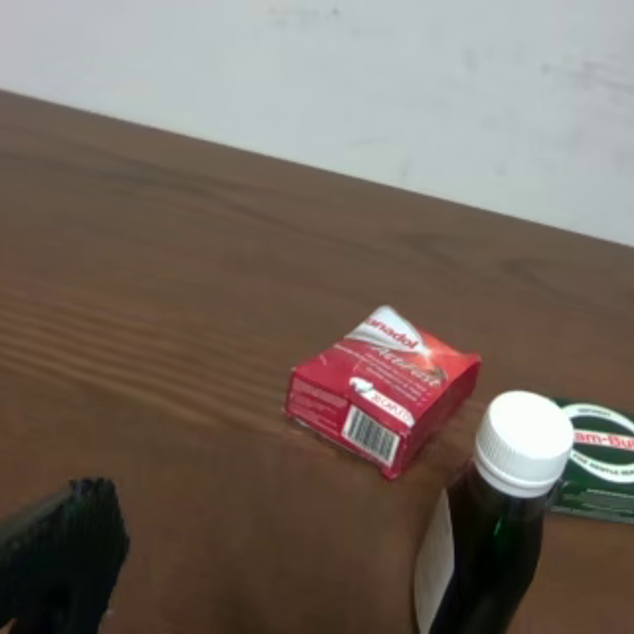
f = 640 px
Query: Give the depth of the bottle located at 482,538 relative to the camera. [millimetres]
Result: about 214 mm
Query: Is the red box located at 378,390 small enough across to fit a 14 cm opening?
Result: yes
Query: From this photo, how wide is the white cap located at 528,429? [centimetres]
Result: about 2.8 cm
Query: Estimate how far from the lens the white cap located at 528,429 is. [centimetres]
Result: about 20.4 cm
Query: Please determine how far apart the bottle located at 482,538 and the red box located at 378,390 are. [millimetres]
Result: about 116 mm
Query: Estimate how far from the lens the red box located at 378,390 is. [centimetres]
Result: about 31.8 cm
